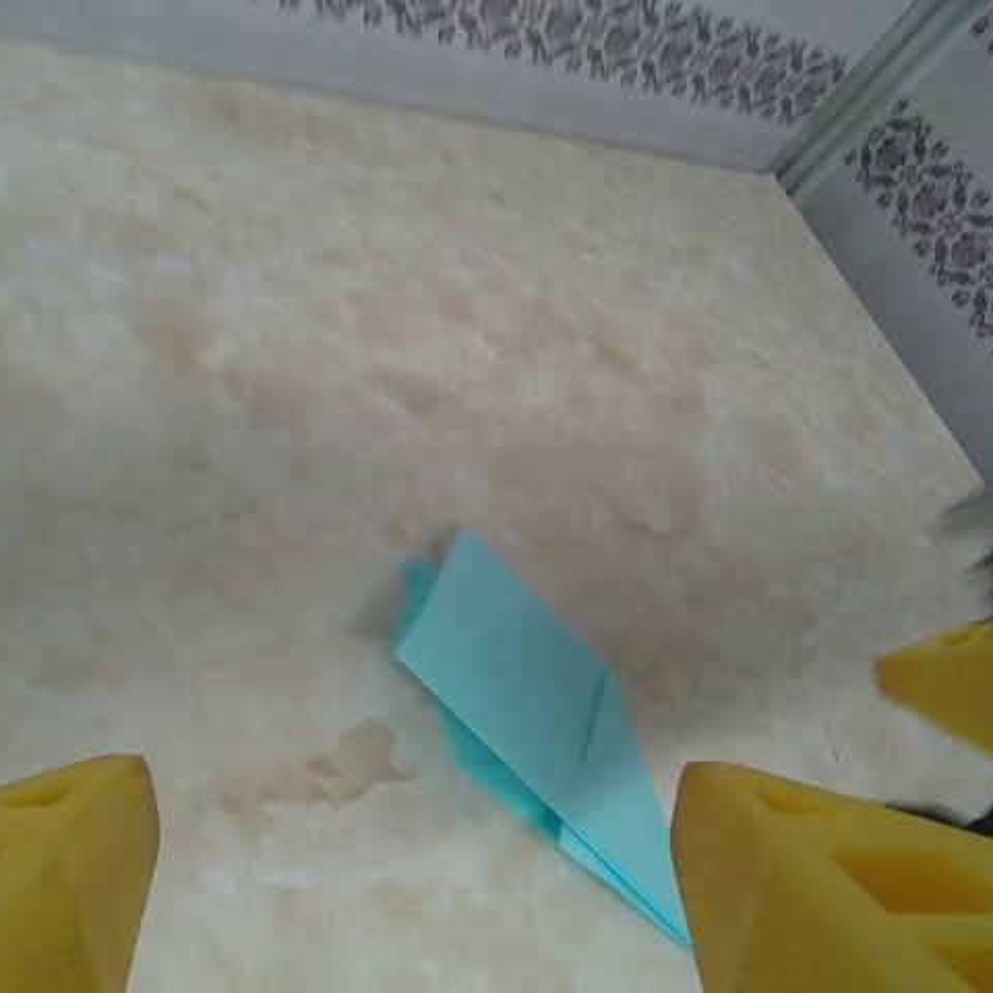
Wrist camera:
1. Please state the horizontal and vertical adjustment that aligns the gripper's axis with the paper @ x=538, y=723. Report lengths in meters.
Right 0.053 meters, down 0.163 meters.
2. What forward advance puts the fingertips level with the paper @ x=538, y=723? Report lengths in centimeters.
~20.0 centimeters.
